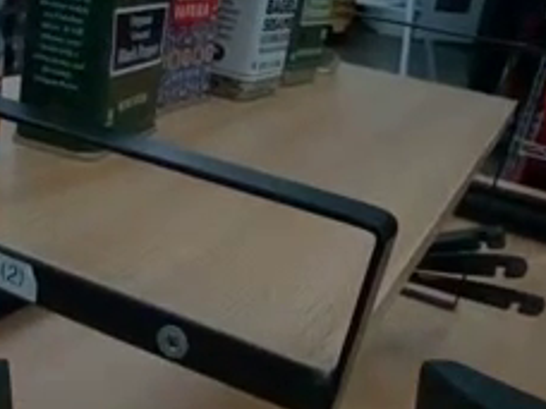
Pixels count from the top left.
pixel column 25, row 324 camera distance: 16.1 in
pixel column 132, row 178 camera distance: 8.9 in
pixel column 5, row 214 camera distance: 7.4 in
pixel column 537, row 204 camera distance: 31.6 in
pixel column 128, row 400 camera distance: 14.3 in
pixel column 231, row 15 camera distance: 14.4 in
